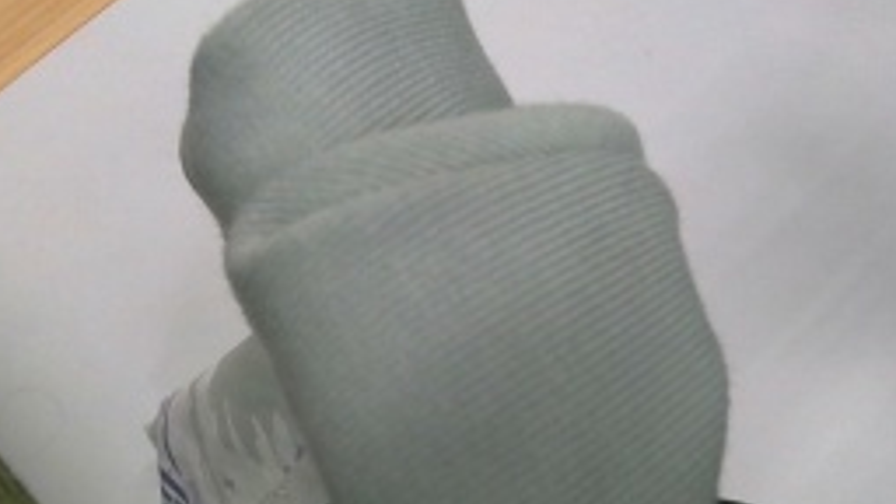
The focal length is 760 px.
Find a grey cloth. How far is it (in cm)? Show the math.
Location: (463, 278)
Edge pixels: (310, 440), (690, 279)
Apparent size = sqrt((690 - 310)^2 + (440 - 279)^2) = 413 px
Real size ≈ 3.5 cm
Distance from the camera = focal length * real size / apparent size = 760 * 3.5 / 413 = 6.4 cm
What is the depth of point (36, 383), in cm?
38.9
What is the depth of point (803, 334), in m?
0.41
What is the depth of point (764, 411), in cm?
40.0
